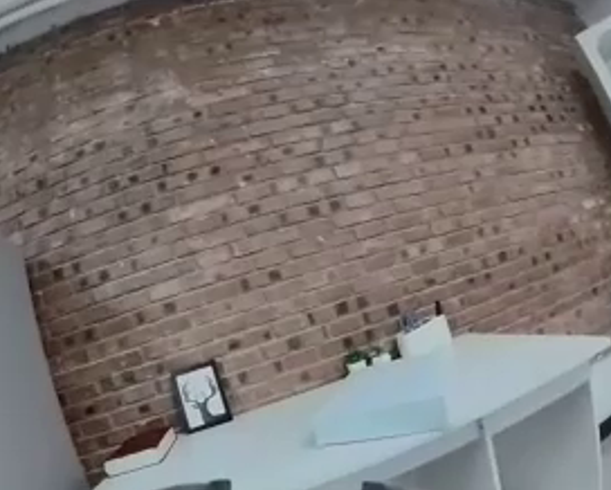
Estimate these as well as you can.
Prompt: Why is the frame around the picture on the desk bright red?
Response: It's black, not red.

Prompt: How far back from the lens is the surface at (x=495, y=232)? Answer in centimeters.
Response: 133 centimeters

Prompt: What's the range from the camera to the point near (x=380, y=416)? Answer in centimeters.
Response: 52 centimeters

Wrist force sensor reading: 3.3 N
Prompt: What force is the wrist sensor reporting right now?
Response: The wrist force sensor reads 3.3 N.

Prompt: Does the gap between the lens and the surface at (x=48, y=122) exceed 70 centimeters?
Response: Yes

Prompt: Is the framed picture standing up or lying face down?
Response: The framed picture is standing upright.

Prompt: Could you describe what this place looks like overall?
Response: A white desk stands against a brown brick wall, seen at a tilted angle. On it are a book, a framed picture, some small green plants in white pots, a white holder and a pale, see-through bluish item. Two dark shapes poke up at the bottom edge of the view.

